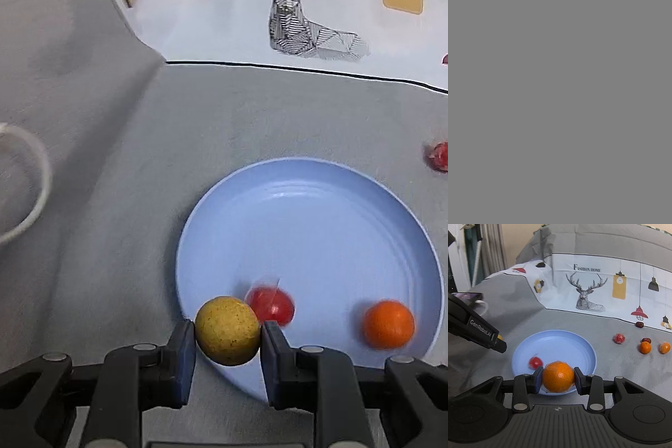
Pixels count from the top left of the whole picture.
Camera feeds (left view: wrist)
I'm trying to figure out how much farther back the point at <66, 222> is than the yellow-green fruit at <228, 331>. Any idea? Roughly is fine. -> The point at <66, 222> sits deeper in the scene than the yellow-green fruit at <228, 331>, by 133 mm.
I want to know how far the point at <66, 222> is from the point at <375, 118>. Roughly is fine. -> Between the point at <66, 222> and the point at <375, 118>, the distance is 317 mm.
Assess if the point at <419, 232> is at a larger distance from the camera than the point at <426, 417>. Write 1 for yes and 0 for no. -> 1
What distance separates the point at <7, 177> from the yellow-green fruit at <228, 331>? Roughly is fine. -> The vector from the point at <7, 177> to the yellow-green fruit at <228, 331> has a length of 131 mm.
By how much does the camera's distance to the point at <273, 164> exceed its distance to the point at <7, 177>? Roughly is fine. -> From the viewpoint, the point at <273, 164> is farther than the point at <7, 177> by approximately 143 mm.
